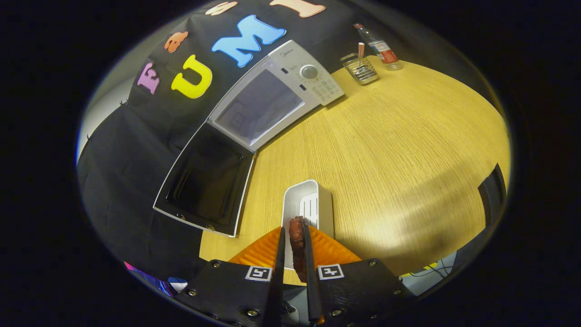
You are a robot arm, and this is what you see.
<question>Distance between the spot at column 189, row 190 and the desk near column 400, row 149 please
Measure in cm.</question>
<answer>Around 45.5 centimetres.</answer>
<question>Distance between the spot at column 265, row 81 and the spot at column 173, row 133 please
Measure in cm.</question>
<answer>Around 100.3 centimetres.</answer>
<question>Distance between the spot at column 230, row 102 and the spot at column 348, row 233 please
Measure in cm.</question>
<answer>Around 45.7 centimetres.</answer>
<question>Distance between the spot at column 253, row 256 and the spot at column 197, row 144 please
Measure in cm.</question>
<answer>Around 39.6 centimetres.</answer>
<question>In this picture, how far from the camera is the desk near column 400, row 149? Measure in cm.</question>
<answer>Around 20.6 centimetres.</answer>
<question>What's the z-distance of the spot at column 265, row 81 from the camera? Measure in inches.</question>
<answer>Around 12.2 inches.</answer>
